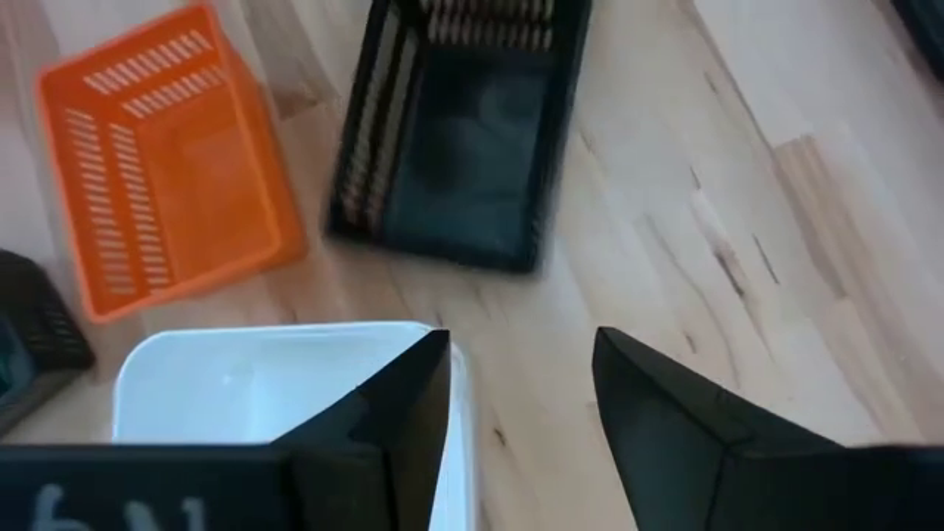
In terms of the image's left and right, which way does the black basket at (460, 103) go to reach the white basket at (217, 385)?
Left.
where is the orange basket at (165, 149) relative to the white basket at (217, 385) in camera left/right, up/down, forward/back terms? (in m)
0.060 metres left, 0.147 metres up and 0.046 metres forward.
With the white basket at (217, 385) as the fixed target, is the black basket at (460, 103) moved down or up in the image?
Down.
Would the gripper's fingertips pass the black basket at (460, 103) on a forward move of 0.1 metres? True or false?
False.
